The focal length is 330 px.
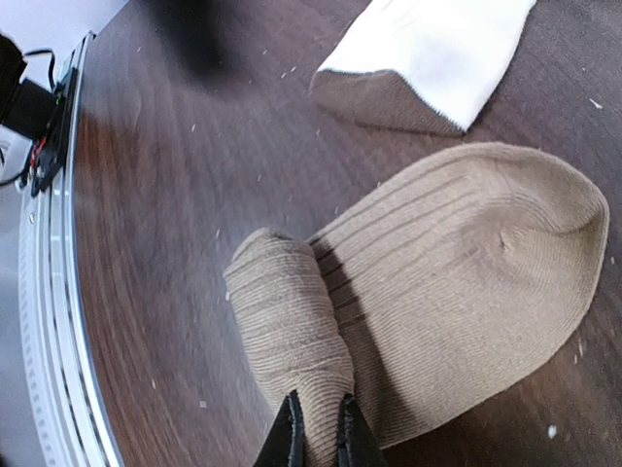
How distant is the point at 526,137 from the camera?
3.86 inches

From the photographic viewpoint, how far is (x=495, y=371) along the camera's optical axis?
83mm

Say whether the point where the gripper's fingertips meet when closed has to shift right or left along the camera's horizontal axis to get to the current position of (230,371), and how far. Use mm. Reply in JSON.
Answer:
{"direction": "left", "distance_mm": 36}

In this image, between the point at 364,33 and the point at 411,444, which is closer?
the point at 411,444

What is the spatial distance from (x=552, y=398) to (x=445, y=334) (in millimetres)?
43

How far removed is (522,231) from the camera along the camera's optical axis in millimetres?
87

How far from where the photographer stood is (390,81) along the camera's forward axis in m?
0.112

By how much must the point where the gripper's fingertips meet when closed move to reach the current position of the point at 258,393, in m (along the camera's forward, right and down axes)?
(0.022, -0.024, 0.007)

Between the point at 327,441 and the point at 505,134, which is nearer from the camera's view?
the point at 327,441

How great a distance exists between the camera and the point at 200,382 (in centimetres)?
12.6

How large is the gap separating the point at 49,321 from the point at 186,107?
0.643 feet

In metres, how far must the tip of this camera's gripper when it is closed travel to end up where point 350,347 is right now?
0.022

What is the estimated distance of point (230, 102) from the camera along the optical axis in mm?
162

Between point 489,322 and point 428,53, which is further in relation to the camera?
point 428,53

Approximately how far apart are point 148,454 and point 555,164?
0.214 metres

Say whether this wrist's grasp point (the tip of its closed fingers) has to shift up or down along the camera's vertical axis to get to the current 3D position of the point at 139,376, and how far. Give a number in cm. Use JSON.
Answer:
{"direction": "down", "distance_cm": 2.0}

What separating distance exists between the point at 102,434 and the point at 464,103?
0.253 meters

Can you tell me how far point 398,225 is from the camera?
10.3 cm

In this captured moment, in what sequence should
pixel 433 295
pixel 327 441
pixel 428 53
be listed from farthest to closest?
pixel 428 53 > pixel 433 295 > pixel 327 441

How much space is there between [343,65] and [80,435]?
0.885ft

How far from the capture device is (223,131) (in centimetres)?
15.8

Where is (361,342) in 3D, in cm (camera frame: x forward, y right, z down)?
(10.1, 1.4, 3.6)

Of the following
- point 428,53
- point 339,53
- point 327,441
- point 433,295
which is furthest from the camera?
point 339,53

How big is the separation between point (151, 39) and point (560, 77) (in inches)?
12.22

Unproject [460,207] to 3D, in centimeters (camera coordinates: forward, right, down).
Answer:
(9.3, 4.4, -0.7)

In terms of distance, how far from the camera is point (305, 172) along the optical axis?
5.16 inches

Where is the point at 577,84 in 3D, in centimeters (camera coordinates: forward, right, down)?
(9.2, 10.4, -5.8)
